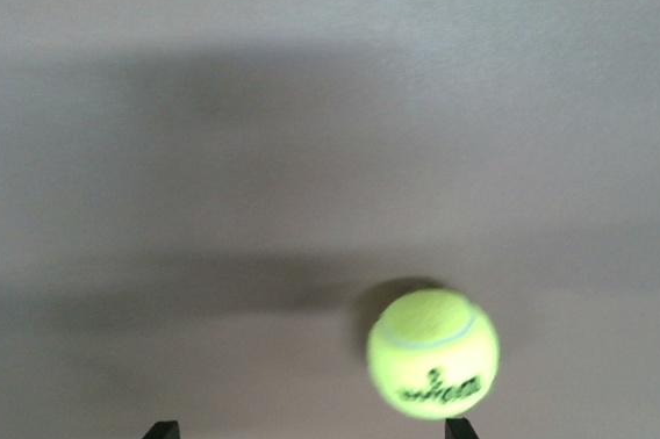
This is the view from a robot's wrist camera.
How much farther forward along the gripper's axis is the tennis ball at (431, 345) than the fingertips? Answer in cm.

4.9

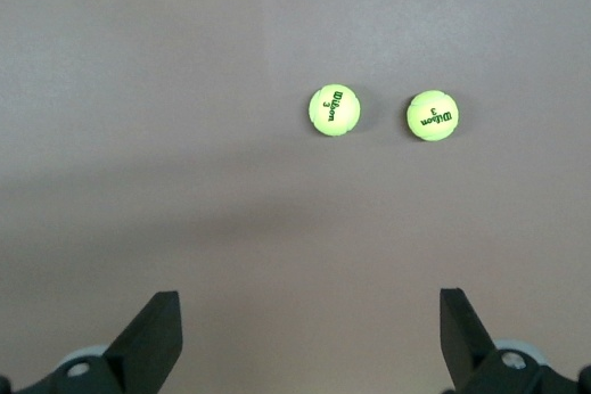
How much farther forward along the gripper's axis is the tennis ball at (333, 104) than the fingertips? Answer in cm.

41.4

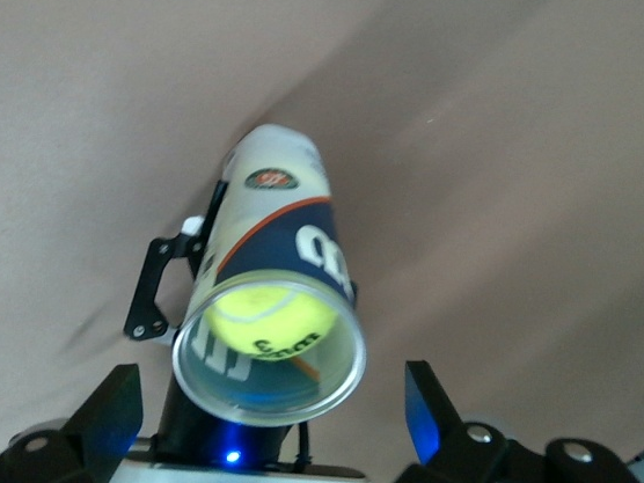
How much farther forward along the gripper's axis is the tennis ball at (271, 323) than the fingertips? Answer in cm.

1.9

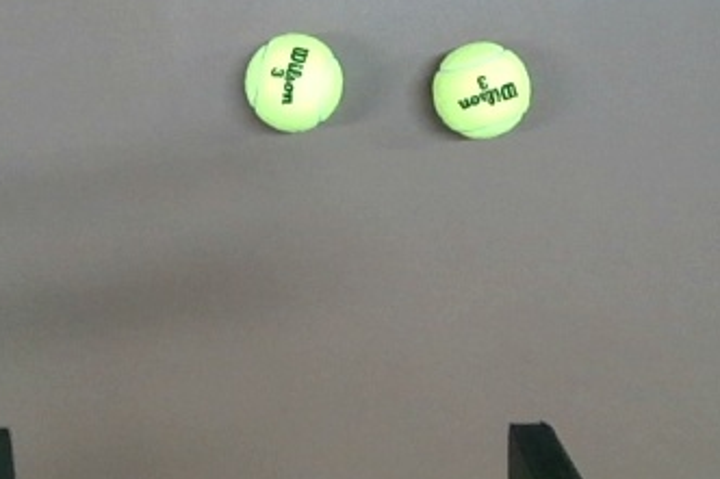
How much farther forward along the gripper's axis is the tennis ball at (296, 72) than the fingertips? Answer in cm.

41.3

